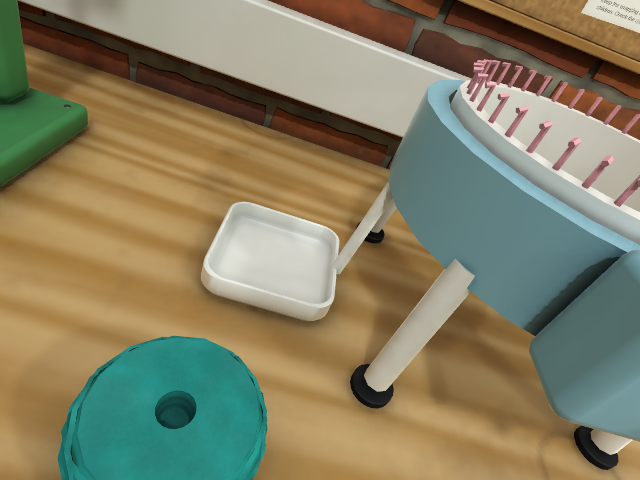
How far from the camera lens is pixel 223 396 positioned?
21.2 centimetres

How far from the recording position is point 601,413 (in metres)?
0.185

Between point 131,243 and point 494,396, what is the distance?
0.360 metres

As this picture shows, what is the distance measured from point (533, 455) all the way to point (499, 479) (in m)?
0.047

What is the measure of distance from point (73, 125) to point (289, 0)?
311 mm

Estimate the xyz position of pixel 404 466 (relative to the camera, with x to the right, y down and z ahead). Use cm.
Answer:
(6.1, 16.4, 28.7)

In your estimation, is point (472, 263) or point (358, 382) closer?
point (472, 263)

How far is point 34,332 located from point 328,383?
0.708ft

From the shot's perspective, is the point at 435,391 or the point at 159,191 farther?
the point at 159,191

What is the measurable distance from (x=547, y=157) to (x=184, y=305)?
1.261 ft

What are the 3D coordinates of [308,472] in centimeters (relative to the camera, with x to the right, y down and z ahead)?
(-0.8, 15.4, 26.4)

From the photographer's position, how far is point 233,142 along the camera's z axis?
560 millimetres

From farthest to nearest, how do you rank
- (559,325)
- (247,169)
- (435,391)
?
(247,169), (435,391), (559,325)

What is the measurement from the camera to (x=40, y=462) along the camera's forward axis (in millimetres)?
224

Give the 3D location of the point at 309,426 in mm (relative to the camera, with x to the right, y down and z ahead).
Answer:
(-8, 135, 288)

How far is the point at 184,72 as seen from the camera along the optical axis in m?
0.597

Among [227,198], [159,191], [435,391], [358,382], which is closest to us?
[358,382]

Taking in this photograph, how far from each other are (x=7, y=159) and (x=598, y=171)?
45.4 cm

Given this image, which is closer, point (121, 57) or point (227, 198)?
point (227, 198)

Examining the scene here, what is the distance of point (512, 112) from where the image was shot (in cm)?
38.4

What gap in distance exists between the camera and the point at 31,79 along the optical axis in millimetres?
518

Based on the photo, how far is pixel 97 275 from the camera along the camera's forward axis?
0.327 meters

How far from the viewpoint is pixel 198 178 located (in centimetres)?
47.1
